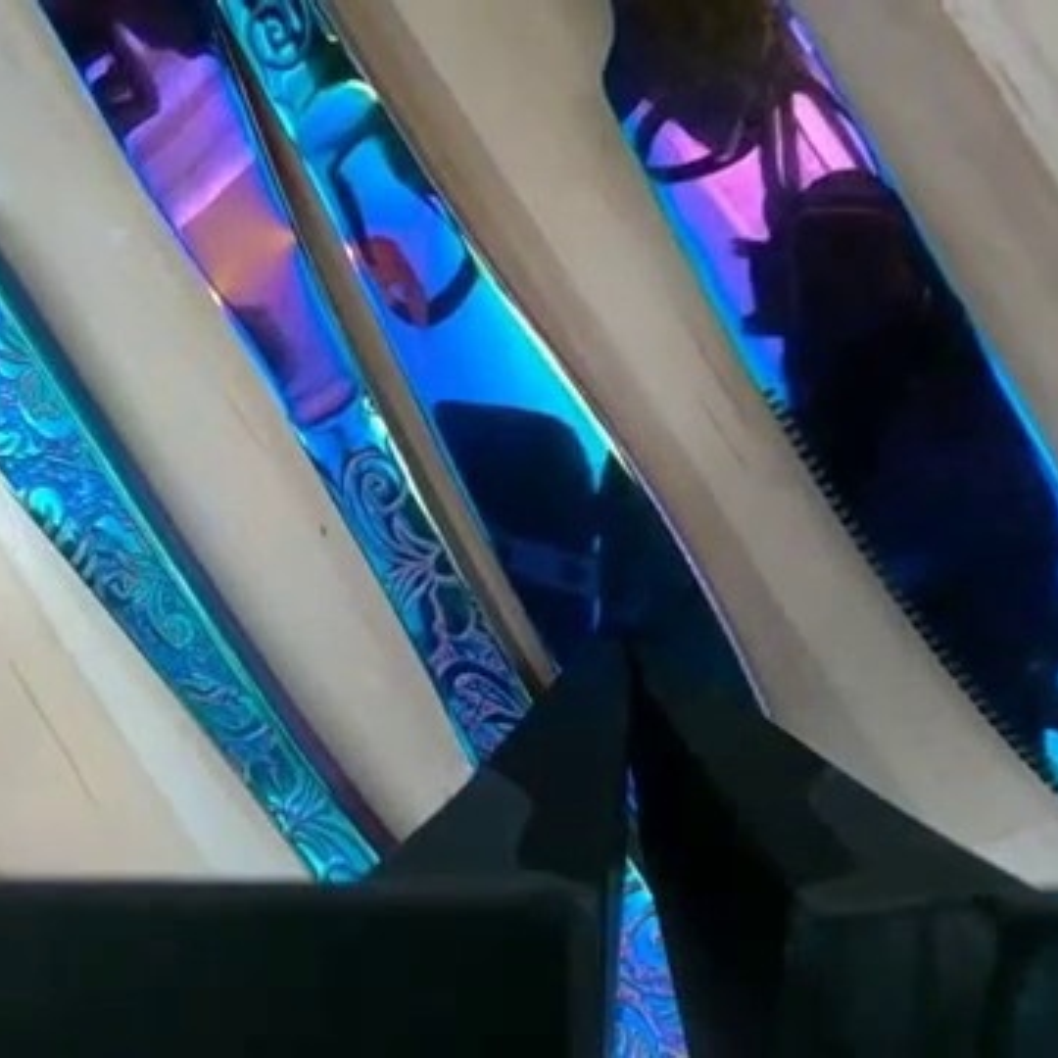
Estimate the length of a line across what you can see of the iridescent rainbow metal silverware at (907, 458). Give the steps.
Physical size ≈ 1.8 cm
Opposite edges: (832, 502), (1015, 396)
Apparent size = √((1015 − 832)² + (502 − 396)²) = 211 px
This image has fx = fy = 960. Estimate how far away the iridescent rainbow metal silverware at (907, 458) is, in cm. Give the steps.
Depth = focal length × physical size / apparent size = 960 × 1.8 / 211 = 8.2 cm
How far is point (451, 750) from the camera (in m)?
0.110
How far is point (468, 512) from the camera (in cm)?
10.3
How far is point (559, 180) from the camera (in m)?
0.094
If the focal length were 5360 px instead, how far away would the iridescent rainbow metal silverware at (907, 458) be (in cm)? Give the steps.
Depth = focal length × physical size / apparent size = 5360 × 1.8 / 211 = 45.7 cm
